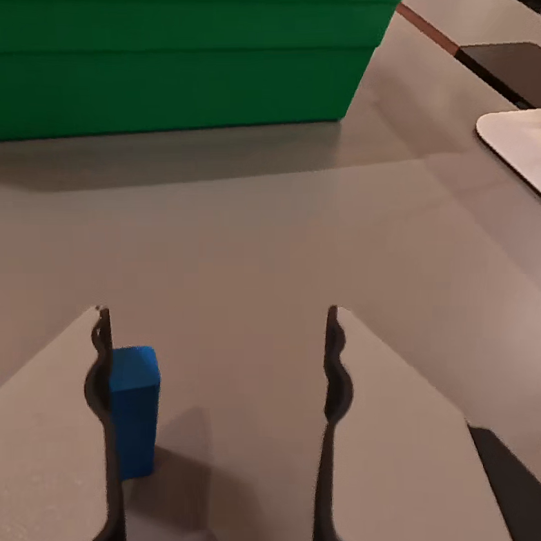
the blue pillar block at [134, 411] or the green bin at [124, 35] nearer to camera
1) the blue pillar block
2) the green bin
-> 1
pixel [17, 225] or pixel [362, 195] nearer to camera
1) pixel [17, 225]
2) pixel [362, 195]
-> 1
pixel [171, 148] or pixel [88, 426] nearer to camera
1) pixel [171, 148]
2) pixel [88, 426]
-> 2
